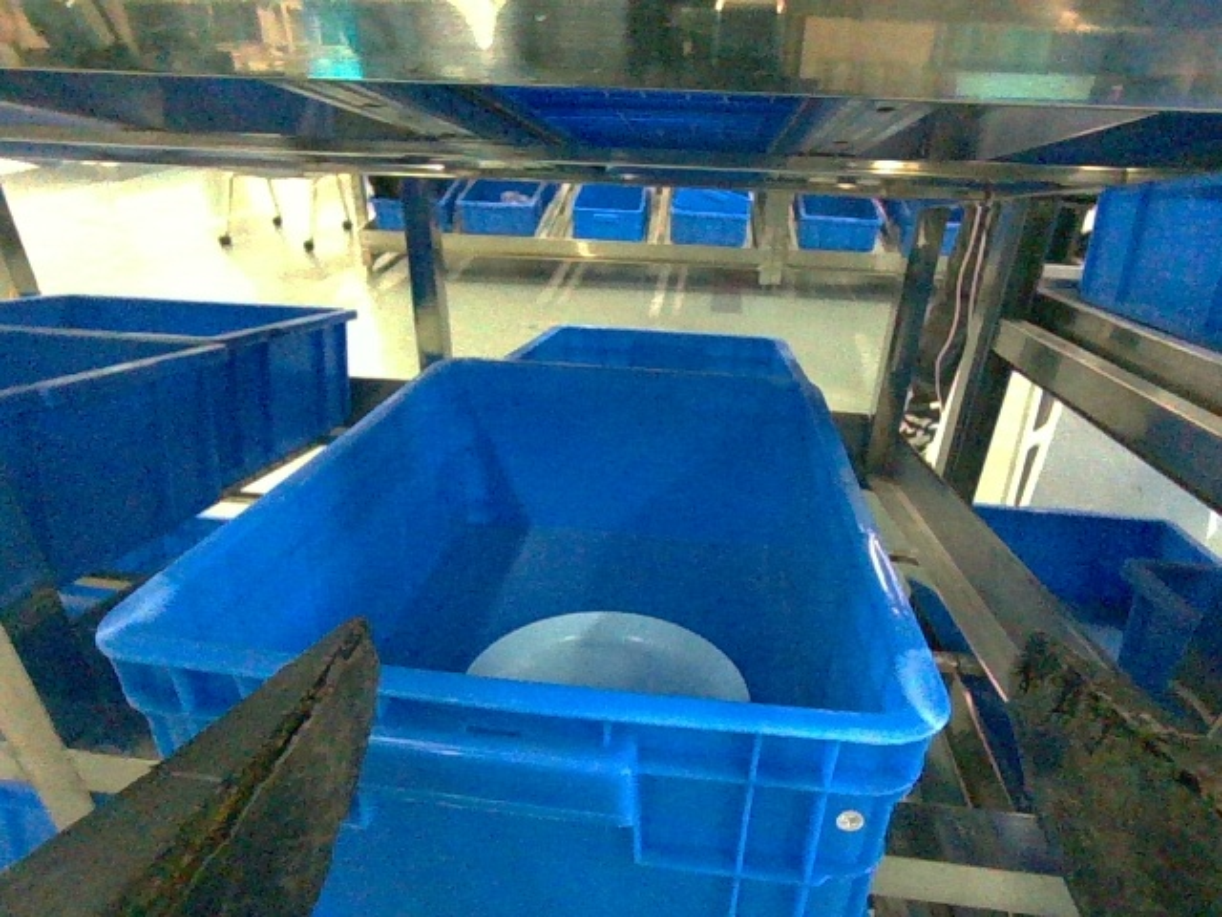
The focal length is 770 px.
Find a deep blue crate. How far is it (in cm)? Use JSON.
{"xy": [802, 734], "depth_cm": 24.9}
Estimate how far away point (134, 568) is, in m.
0.758
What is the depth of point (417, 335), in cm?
108.5
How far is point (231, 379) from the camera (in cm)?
84.0
